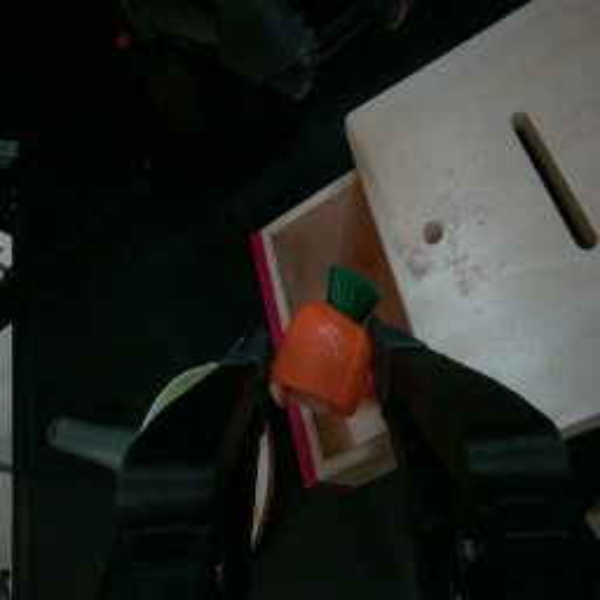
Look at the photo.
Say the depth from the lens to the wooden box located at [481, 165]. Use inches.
6.7 in
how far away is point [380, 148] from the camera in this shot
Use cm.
19.3 cm
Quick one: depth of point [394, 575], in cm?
23.2 cm
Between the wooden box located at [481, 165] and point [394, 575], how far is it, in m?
0.191 m
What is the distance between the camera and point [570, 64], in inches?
6.6 in
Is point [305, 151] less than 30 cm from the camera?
no
